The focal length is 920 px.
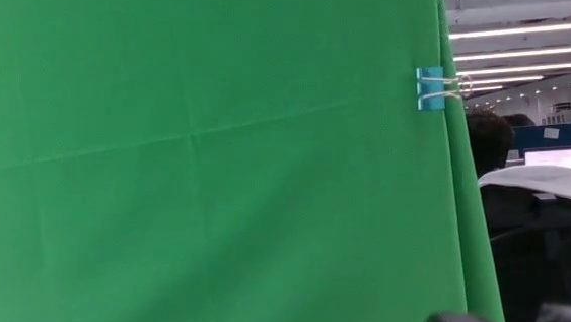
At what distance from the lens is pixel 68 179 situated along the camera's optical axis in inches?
28.26

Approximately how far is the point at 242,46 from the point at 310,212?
0.14 metres

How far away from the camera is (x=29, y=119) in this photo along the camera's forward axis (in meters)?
0.72

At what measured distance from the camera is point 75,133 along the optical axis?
2.347ft

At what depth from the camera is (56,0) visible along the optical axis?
71.0 cm

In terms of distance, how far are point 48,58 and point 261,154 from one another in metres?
0.19

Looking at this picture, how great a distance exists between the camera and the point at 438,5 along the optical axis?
2.310ft

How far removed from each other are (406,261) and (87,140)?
262mm

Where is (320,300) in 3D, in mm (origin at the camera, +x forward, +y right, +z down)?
(717, 27, 107)

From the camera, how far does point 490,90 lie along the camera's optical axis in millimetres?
6542

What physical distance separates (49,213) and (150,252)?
0.09 meters

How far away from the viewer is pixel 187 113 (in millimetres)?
712

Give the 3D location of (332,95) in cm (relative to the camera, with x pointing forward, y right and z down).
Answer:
(70.7, 3.5, -4.9)

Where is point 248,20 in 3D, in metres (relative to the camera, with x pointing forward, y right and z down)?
(0.706, -0.028, -0.108)

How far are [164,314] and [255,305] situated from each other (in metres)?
0.07

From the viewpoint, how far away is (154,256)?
28.32 inches

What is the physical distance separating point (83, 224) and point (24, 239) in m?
0.05

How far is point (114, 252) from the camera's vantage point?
0.72 meters
